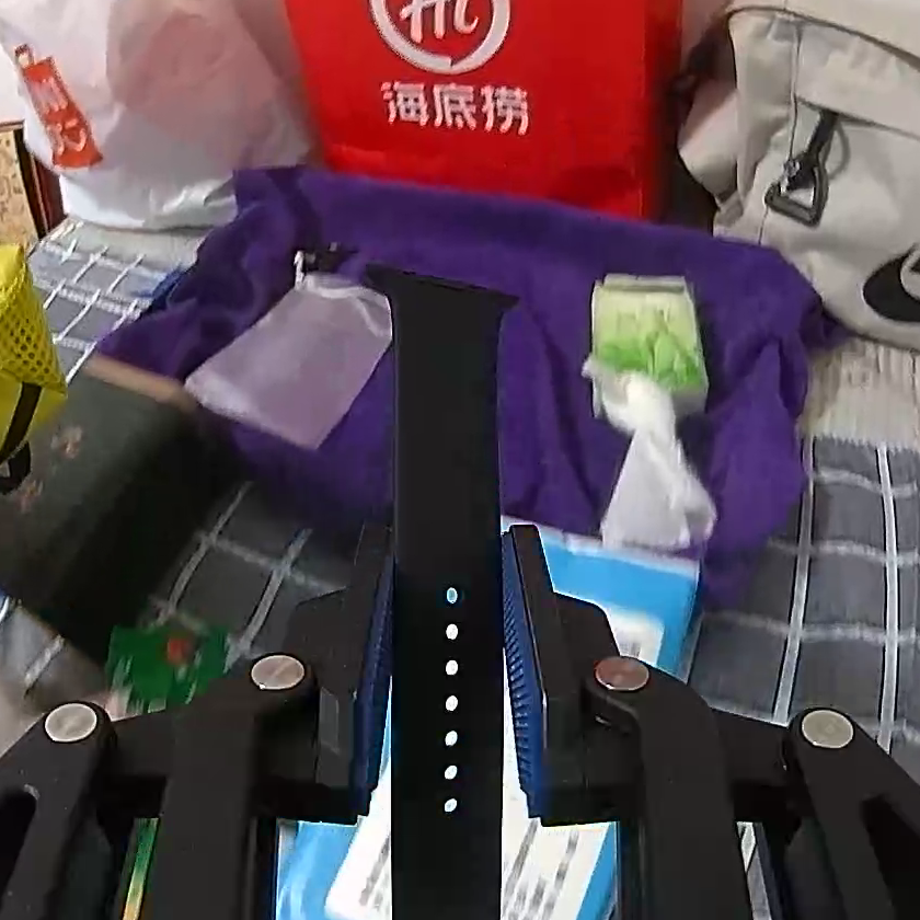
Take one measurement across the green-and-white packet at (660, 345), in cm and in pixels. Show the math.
Real size ≈ 5.3 cm
Edges: (591, 342), (702, 347)
Size in the image = sqrt((702 - 591)^2 + (347 - 342)^2) = 111 px
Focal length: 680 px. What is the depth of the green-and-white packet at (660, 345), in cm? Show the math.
Distance from the camera = focal length * real size / size in the image = 680 * 5.3 / 111 = 32.5 cm
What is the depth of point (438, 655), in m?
0.100
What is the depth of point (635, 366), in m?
0.298
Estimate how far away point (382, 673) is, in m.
0.084
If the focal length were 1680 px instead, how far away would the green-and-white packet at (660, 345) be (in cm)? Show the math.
Distance from the camera = focal length * real size / size in the image = 1680 * 5.3 / 111 = 80.2 cm
